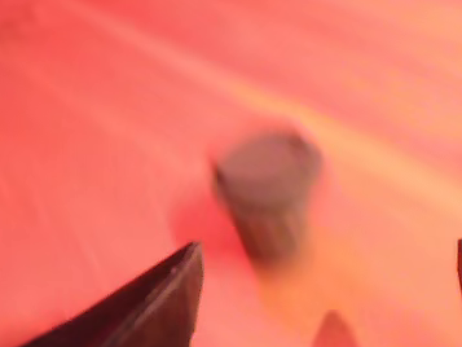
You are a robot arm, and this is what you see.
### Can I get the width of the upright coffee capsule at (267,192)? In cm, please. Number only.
2.9

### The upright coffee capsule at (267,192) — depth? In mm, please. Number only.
167

